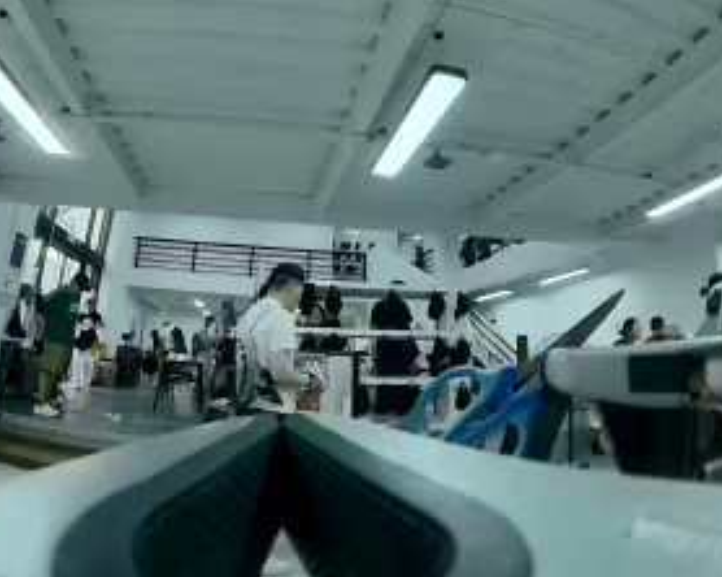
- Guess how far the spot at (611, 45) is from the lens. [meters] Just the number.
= 1.93
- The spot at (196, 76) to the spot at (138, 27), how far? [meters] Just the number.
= 0.51
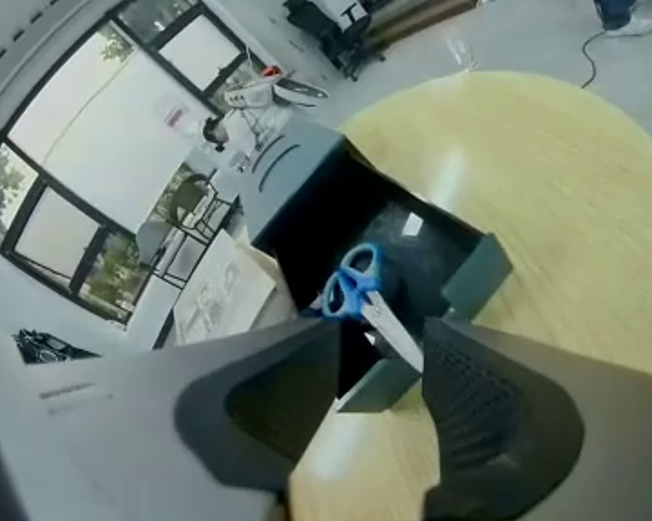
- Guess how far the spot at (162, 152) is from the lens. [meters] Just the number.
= 2.69
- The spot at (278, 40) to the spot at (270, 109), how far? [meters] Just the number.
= 1.46
